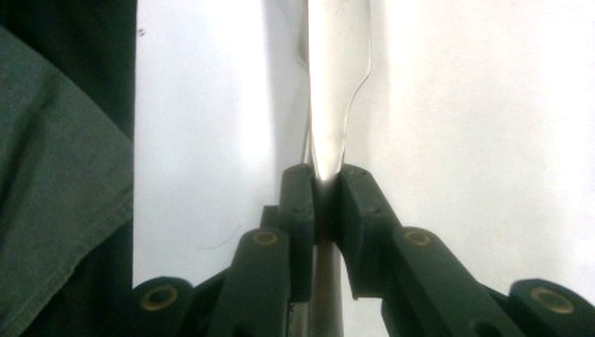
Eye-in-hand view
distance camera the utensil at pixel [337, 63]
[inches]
Maybe 3.5 inches.
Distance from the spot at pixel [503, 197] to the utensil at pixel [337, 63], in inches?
Estimated: 4.0 inches.
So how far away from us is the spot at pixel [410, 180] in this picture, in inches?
The depth is 5.2 inches.
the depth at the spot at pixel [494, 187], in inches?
The spot at pixel [494, 187] sits about 5.3 inches away.
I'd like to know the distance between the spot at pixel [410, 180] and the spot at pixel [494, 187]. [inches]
It's about 1.5 inches.
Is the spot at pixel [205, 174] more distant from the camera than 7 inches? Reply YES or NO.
NO
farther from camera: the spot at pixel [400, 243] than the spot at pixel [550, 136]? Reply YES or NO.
NO
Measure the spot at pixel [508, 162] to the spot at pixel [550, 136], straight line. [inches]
Looks like 0.9 inches.
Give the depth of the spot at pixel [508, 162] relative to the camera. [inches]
Looks like 5.3 inches.
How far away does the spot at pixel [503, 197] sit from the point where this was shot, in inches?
The depth is 5.3 inches.
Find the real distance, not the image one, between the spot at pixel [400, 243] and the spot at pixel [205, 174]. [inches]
Around 3.4 inches, point to point.
